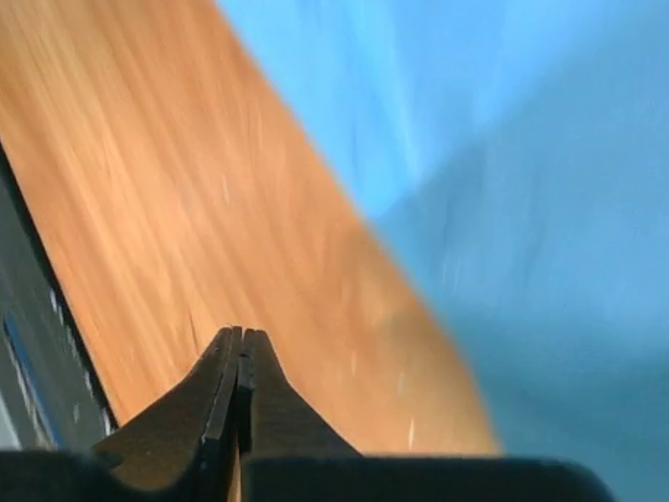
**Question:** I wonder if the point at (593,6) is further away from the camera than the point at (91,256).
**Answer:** no

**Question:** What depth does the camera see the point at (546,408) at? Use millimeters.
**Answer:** 146

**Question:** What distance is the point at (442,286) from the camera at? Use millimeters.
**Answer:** 159

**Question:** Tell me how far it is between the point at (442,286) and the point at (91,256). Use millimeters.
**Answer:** 180

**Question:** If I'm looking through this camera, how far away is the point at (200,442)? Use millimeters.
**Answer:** 79

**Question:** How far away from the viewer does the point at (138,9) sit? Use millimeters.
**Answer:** 221

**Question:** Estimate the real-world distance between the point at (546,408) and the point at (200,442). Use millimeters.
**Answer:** 94

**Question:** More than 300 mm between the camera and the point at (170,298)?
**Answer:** no

